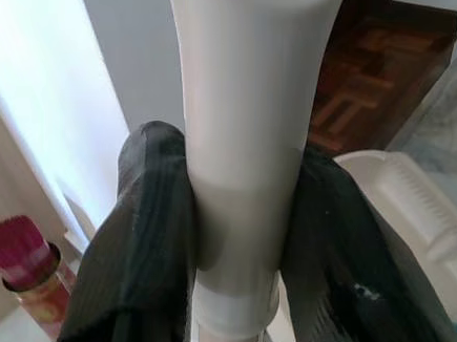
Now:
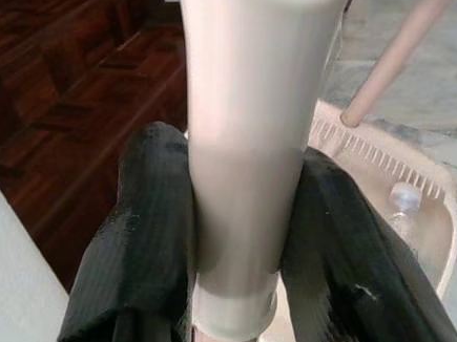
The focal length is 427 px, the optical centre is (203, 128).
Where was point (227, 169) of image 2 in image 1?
moved
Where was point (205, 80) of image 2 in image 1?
moved
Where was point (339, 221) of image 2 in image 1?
on the gripper
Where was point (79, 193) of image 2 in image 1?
hidden
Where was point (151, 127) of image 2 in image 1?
on the gripper
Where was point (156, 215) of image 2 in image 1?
on the gripper
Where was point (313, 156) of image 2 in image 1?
on the gripper
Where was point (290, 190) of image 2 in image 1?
on the gripper
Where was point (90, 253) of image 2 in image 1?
on the gripper
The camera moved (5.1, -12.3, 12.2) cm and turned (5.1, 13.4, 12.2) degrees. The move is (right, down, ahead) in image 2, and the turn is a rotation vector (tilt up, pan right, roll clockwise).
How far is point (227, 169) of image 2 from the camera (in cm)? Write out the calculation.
Same point in image 1: it moved, so can't triangulate
Depth ≈ 7.0 cm
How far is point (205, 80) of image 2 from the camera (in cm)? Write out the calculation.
Same point in image 1: it moved, so can't triangulate
Depth ≈ 6.5 cm
